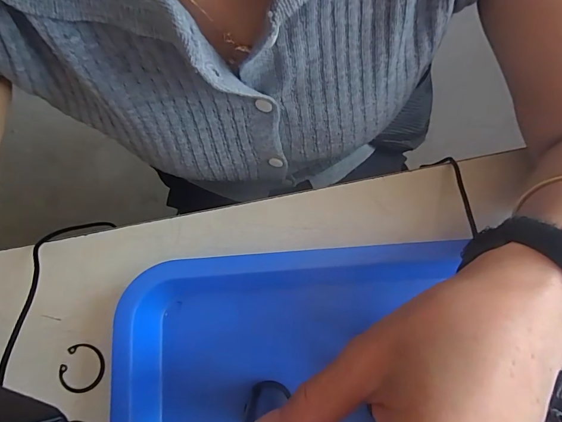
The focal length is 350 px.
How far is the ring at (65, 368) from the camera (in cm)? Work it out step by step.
Edges: (81, 343), (81, 393)
Physical size: about 3.9 cm
Size in pixels = 393 - 343 = 50 px
Depth = focal length * physical size / size in pixels = 350 * 3.9 / 50 = 27.3 cm
